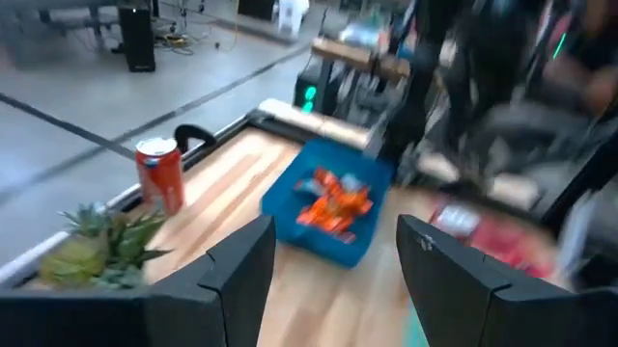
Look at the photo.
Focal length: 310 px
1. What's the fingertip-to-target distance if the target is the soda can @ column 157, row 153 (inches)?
16.7 in.
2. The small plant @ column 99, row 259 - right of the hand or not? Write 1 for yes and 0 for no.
0
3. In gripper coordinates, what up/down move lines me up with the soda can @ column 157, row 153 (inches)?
Down: 2.8 in.
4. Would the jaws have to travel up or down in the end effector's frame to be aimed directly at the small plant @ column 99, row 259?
Down.
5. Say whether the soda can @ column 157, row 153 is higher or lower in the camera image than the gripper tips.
Higher.
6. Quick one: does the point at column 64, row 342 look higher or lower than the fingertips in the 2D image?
Lower.
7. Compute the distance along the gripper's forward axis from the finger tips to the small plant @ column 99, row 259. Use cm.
20.4 cm.
